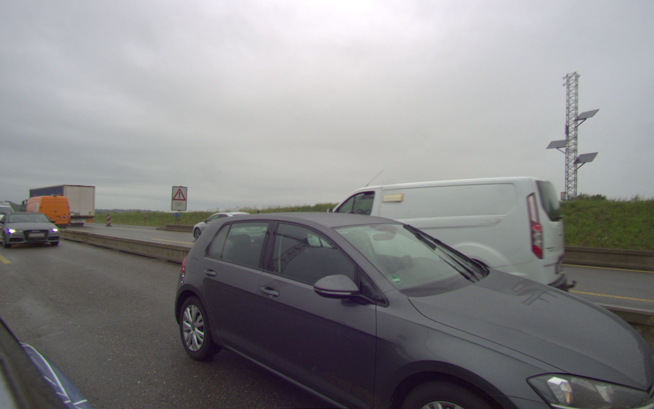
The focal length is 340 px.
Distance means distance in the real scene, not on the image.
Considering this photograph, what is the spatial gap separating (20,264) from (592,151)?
13.4 metres

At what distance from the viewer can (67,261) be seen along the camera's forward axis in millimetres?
10370

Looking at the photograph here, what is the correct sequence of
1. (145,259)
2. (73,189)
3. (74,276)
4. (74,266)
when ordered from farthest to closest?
(73,189) > (145,259) > (74,266) > (74,276)

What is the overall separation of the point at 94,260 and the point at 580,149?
12.4 meters

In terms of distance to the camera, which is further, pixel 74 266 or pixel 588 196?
pixel 74 266

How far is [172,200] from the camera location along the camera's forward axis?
28679mm

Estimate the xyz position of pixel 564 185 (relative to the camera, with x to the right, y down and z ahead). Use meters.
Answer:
(3.14, -0.22, 4.39)

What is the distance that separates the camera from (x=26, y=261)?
1039cm

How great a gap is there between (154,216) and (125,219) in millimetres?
7650

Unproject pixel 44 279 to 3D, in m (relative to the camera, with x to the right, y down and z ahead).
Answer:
(-6.23, 1.66, 7.64)

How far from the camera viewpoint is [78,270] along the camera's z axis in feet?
28.9

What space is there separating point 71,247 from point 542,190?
1723 centimetres

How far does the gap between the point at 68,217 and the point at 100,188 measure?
9351 mm

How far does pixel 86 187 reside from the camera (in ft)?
105

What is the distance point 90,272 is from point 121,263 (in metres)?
1.40

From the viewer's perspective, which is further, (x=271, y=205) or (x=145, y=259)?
(x=271, y=205)

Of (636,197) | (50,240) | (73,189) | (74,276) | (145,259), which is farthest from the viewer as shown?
(73,189)

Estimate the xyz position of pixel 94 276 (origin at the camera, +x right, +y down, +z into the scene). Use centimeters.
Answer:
(-521, 164, 780)

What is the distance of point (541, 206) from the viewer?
178 inches

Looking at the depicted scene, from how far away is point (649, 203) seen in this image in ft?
12.7

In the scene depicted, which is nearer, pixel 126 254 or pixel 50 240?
pixel 126 254

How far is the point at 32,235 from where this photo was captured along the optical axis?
14.0 m

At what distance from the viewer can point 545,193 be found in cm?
451
